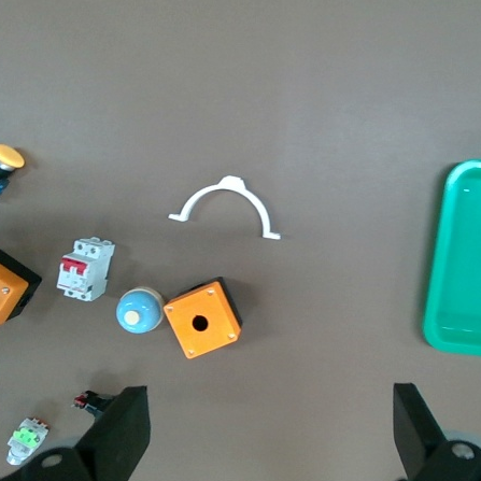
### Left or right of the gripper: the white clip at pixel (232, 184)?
Hmm, left.

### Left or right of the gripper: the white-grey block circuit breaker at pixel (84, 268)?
Hmm, left.

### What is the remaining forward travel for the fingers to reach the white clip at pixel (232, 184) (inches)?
I'd say 16.1 inches.

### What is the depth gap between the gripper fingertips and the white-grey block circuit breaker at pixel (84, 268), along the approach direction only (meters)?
Something like 0.363 meters.

